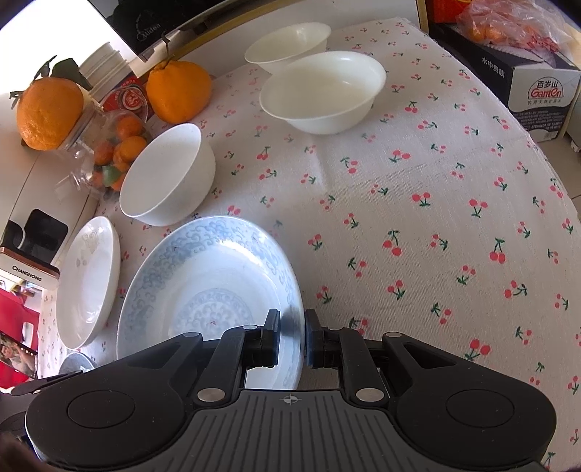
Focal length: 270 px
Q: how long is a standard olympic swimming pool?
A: an olympic swimming pool is 50 metres long.
Q: From the camera, how far is the spot located at column 417, row 217? Tell me briefly.
A: 17.5 centimetres.
Q: What's the camera depth reading for the point at column 482, row 84? Tell me briefly.
A: About 18.8 centimetres from the camera.
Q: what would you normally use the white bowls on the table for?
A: they're normally used for holding or serving food.
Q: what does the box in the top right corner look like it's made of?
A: printed cardboard
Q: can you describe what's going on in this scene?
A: a black gripper is reaching in at the bottom, right by a big pale dish on a table covered in a small red and green print. several white bowls and some orange fruit are grouped toward the top left, and there's a dark box in the top right corner.
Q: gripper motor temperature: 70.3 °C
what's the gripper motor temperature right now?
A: the gripper motor is at 70.3 °c.
